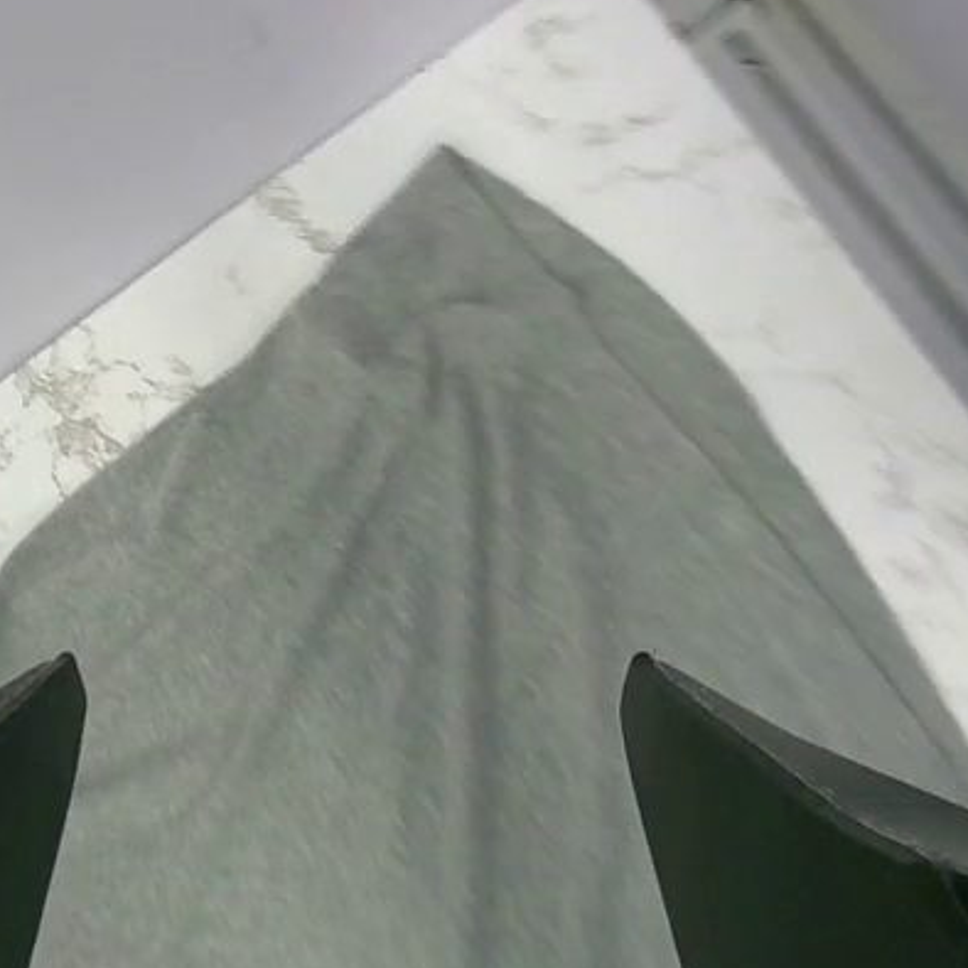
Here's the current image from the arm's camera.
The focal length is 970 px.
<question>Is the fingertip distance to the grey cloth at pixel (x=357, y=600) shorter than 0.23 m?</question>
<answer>no</answer>
